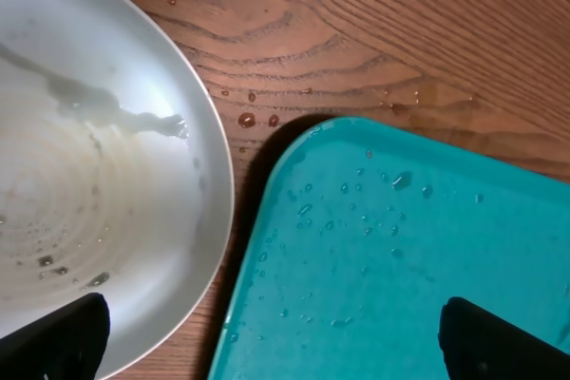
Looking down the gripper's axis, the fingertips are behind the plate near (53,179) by six centimetres.
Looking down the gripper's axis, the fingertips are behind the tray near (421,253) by thirteen centimetres.
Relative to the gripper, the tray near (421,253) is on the right.
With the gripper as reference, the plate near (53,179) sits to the left.
